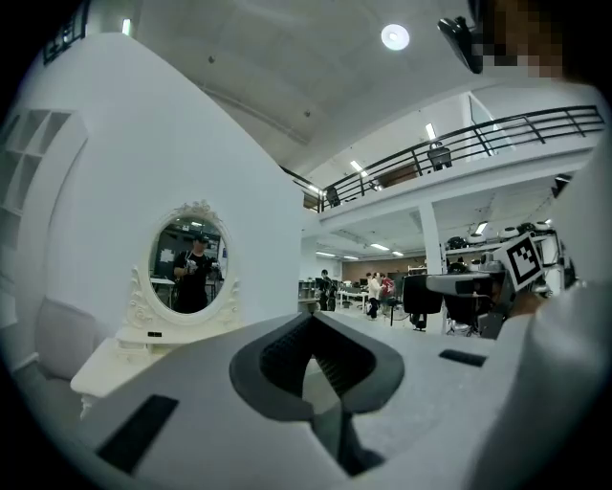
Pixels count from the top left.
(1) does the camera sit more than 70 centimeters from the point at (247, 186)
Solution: Yes.
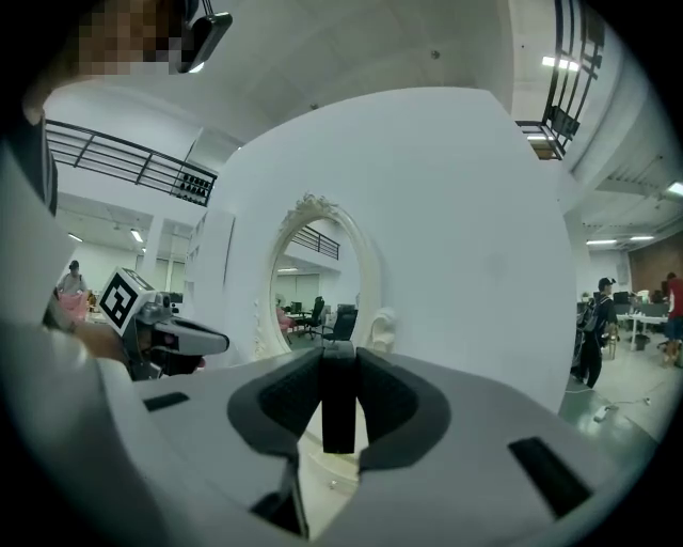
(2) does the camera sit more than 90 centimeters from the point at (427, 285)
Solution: No.
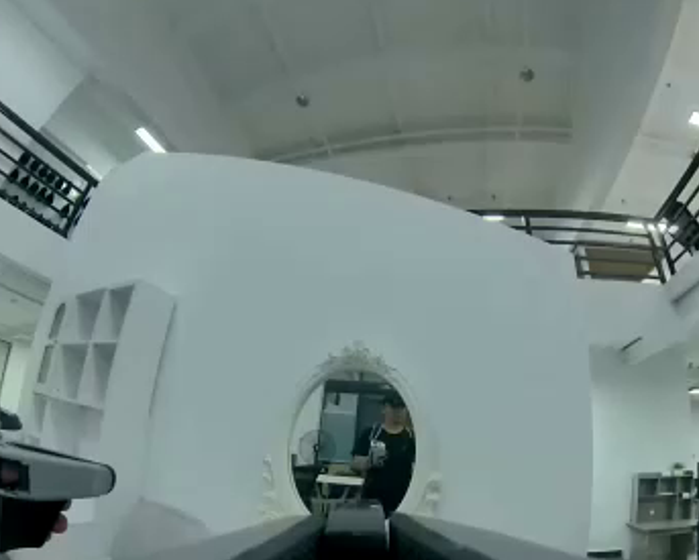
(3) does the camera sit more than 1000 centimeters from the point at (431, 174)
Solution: No.
